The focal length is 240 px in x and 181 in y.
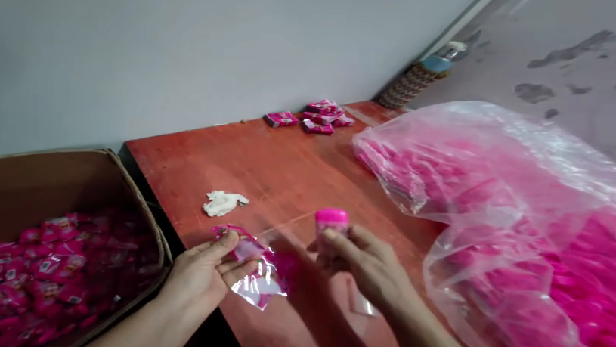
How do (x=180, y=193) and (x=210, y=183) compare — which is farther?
(x=210, y=183)

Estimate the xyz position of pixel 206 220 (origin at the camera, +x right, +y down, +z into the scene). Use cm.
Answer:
(-15.2, 9.8, 33.7)

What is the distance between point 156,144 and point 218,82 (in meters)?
0.818

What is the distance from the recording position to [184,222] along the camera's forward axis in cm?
32.0

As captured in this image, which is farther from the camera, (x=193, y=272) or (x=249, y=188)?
(x=249, y=188)

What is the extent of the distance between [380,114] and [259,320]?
0.776 meters

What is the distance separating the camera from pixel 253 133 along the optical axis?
52.9 cm

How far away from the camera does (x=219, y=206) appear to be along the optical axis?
353 mm

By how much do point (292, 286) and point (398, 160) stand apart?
1.266ft

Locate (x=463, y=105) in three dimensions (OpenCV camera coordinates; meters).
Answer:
(0.244, -0.151, 0.500)

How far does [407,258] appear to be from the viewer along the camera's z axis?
1.523ft

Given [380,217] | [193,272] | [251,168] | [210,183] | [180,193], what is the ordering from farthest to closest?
[380,217] → [251,168] → [210,183] → [180,193] → [193,272]

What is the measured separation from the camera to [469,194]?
533mm

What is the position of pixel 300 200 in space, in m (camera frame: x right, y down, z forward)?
(-0.017, 0.065, 0.449)

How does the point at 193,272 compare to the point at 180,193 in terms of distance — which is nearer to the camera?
the point at 193,272

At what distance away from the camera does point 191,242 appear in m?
0.302

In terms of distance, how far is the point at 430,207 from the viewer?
1.703ft

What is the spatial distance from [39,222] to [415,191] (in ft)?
2.825

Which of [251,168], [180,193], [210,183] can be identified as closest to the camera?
[180,193]

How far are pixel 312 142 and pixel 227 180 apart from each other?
268 mm

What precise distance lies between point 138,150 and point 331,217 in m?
0.366

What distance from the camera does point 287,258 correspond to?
1.159ft

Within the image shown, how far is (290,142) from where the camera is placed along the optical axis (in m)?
0.563
